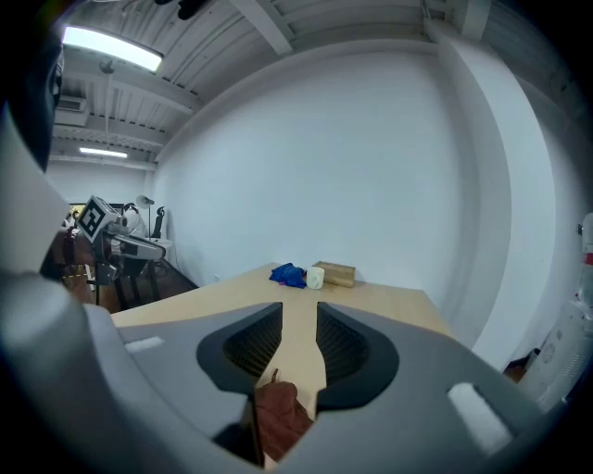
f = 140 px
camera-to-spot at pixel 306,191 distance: 859 mm
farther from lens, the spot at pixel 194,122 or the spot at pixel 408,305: the spot at pixel 194,122
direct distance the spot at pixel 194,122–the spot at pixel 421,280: 3529 mm
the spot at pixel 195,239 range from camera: 1717 mm
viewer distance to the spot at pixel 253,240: 1123 mm
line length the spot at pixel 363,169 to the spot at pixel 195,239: 2130 mm
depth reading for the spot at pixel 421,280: 581 mm
